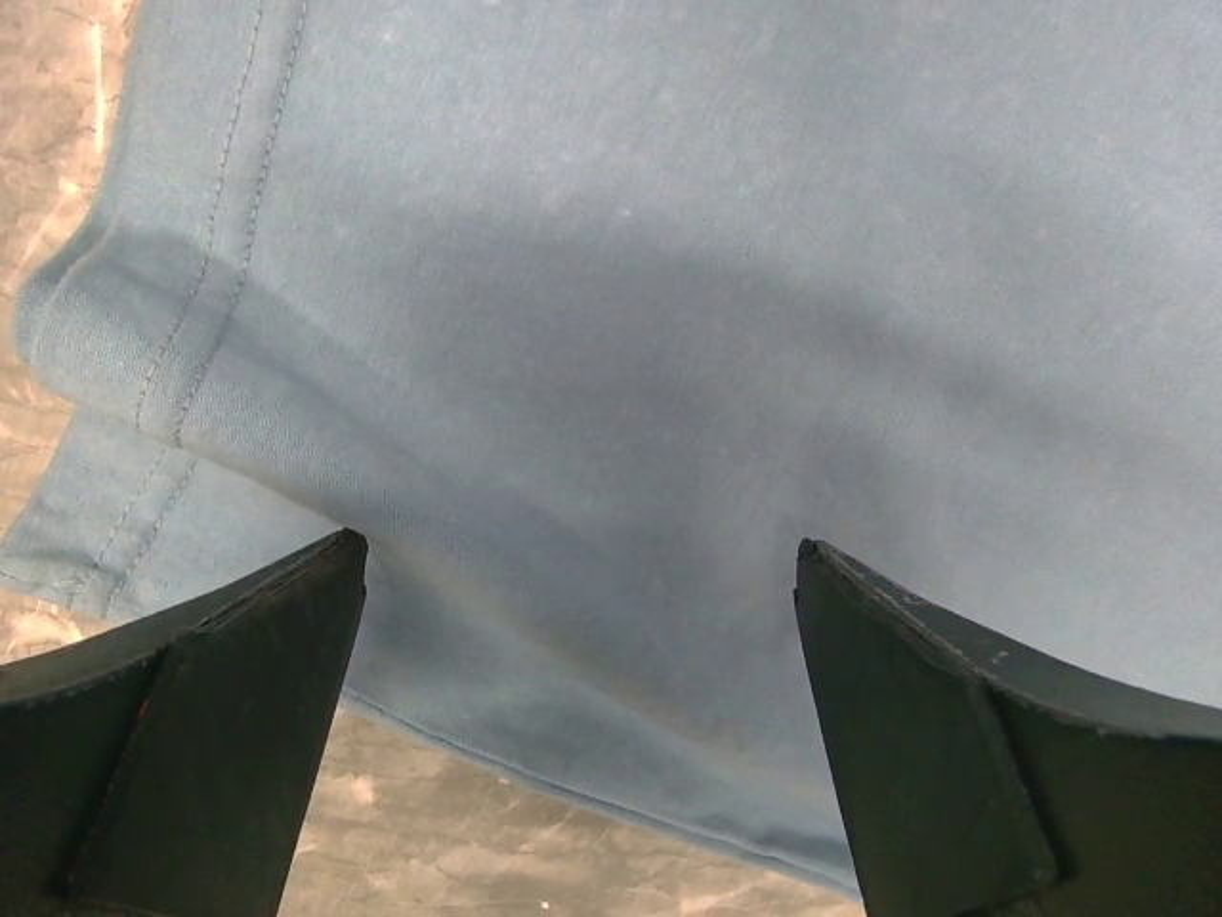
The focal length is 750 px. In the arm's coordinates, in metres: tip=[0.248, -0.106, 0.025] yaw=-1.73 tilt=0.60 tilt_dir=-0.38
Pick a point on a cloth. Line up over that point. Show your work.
Cloth: at (592, 304)
Spot straight below the gripper: (570, 520)
Gap right in the image ~ 0.005 m
Gap up in the image ~ 0.047 m
Image right, in the arm's axes = (cos(yaw), sin(yaw)) = (cos(-1.73), sin(-1.73)) = (-0.159, -0.987)
Image up, in the arm's axes = (-sin(yaw), cos(yaw)) = (0.987, -0.159)
Move = gap right * image right + gap up * image up = 0.005 * (-0.159, -0.987) + 0.047 * (0.987, -0.159) = (0.046, -0.012) m
New position = tip + move = (0.248, -0.106) + (0.046, -0.012) = (0.294, -0.118) m
Distance to move = sqrt(0.046**2 + (-0.012)**2) = 0.048 m
Lined up before the move (within 0.02 m)? 0.048 >= 0.02, so no
